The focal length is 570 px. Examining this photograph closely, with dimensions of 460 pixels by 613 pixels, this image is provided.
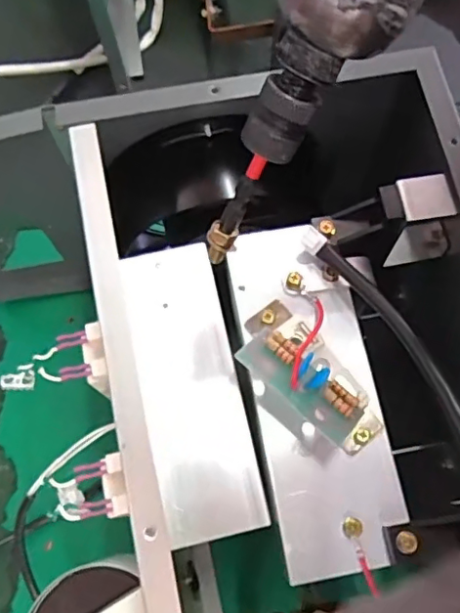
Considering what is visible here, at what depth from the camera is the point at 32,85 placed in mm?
593

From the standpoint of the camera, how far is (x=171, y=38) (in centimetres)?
62.7

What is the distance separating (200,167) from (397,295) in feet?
0.613

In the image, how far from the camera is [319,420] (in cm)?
27.8

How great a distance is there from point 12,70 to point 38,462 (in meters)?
0.383

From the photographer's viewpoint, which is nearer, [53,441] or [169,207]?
[169,207]

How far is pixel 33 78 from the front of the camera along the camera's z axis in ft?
1.942

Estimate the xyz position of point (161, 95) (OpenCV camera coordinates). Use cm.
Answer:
(-3.8, -11.8, 32.2)

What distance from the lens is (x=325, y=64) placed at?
16.4 cm

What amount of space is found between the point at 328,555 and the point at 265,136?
0.210 metres

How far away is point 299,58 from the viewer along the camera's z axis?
0.164 m

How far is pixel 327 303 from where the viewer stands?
330 mm

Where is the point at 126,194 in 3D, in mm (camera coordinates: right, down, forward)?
(-73, -80, 411)

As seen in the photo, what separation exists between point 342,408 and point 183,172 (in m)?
0.203

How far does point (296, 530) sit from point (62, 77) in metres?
0.513

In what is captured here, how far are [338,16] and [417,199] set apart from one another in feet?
0.585

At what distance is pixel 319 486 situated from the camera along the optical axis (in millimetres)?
296

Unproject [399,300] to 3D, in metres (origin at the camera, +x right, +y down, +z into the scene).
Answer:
(0.136, -0.005, 0.455)

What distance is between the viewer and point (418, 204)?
1.008ft
